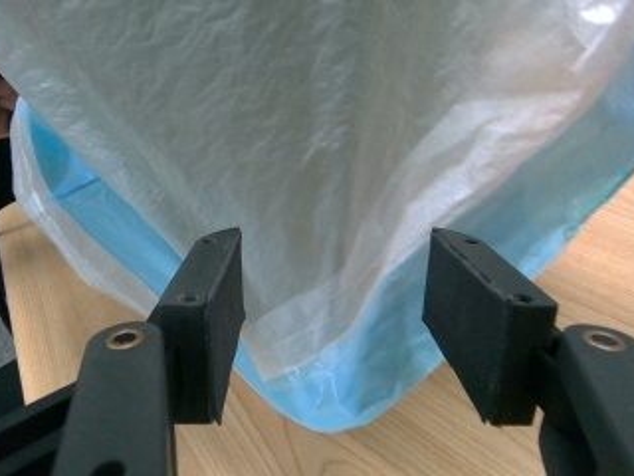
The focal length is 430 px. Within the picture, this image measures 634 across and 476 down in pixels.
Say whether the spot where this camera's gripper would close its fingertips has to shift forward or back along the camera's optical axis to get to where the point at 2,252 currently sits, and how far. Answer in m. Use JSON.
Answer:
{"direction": "forward", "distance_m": 0.257}

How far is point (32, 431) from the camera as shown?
0.065 metres

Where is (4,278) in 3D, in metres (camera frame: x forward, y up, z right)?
(0.331, -0.033, -0.249)

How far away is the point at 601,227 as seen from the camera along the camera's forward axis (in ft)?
0.767

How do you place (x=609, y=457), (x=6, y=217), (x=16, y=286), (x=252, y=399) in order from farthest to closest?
(x=6, y=217) → (x=16, y=286) → (x=252, y=399) → (x=609, y=457)

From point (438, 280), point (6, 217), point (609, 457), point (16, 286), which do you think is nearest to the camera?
point (609, 457)

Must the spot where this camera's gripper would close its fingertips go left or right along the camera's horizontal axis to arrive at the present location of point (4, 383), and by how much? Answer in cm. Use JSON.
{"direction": "left", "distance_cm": 24.1}

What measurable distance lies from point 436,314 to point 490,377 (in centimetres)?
3.0

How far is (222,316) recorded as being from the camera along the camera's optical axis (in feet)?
0.291

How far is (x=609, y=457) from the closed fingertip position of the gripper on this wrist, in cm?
6.9

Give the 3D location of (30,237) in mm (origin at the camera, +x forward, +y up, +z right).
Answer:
(383, 1, -264)

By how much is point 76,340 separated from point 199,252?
0.640 ft

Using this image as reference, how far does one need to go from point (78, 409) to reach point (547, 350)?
75 millimetres

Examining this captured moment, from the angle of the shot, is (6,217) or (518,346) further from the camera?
(6,217)

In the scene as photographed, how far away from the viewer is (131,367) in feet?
0.211

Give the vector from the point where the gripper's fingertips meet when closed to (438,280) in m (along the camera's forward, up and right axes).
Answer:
(-0.008, -0.004, 0.025)

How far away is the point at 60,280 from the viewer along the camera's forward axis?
311 millimetres

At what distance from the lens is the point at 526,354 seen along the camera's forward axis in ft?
0.246

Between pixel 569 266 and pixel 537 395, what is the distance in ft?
0.548

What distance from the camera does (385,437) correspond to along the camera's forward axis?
166mm

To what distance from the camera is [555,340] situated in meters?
0.075

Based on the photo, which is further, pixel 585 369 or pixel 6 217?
pixel 6 217

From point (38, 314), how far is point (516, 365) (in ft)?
0.999

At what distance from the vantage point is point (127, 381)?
0.062 meters

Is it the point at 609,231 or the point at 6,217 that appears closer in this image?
the point at 609,231

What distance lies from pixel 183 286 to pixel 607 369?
71 millimetres

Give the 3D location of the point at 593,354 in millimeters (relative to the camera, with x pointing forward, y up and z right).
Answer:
(66, -17, 41)
